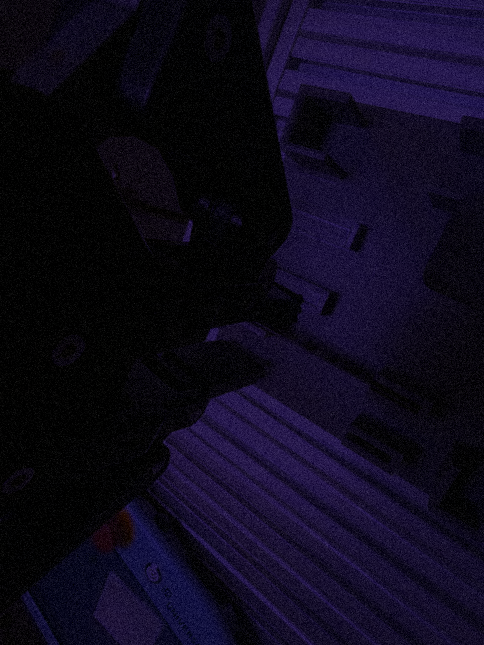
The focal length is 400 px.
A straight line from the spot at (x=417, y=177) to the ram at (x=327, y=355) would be 4.9 inches long.
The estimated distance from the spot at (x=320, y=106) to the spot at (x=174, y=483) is 12.6 inches.
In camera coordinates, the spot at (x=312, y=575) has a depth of 11.6 inches.
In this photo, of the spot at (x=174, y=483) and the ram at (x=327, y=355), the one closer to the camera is the ram at (x=327, y=355).
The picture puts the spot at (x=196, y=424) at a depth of 13.5 inches.
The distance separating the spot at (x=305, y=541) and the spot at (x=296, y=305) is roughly 9.0 inches.
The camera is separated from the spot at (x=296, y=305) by 5.7 inches.
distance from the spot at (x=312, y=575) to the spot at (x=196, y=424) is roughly 5.7 inches
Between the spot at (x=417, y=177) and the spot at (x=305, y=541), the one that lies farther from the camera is the spot at (x=305, y=541).
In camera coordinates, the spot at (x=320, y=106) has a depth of 9.6 inches.
